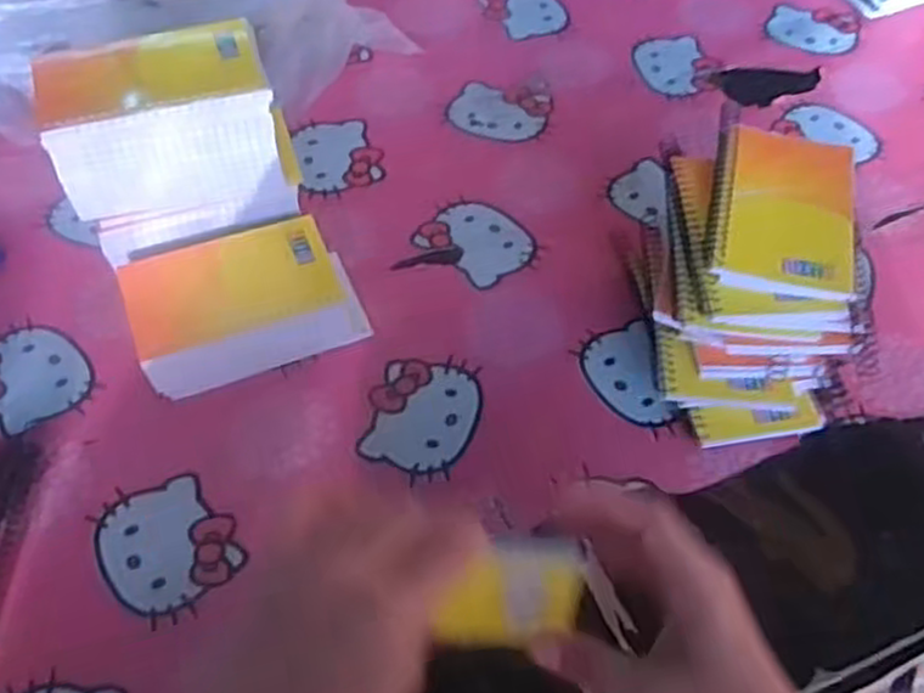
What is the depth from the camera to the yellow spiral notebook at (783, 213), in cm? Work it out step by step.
Edges: (782, 134), (782, 294)
Physical size across the line of sight ≈ 9.9 cm
Size in pixels = 294 - 134 = 160 px
Focal length ≈ 900 px
Depth = focal length · physical size / size in pixels = 900 · 9.9 / 160 = 55.7 cm
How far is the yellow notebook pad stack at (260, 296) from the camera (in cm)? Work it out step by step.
Edges: (133, 345), (348, 277)
Physical size across the line of sight ≈ 14.7 cm
Size in pixels = √((348 - 133)² + (345 - 277)²) = 225 px
Depth = focal length · physical size / size in pixels = 900 · 14.7 / 225 = 58.8 cm
